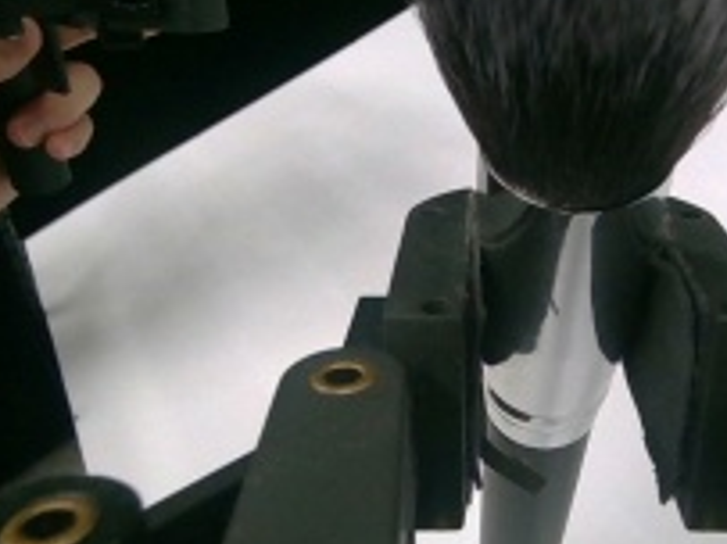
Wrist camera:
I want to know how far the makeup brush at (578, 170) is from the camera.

It's roughly 2.7 inches from the lens.

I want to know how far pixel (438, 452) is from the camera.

It's roughly 3.1 inches from the lens.

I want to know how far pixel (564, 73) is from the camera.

It's roughly 2.5 inches from the lens.

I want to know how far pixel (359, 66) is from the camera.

It's roughly 20.1 inches from the lens.

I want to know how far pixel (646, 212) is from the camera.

It's roughly 3.1 inches from the lens.

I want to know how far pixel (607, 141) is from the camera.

It's roughly 2.6 inches from the lens.

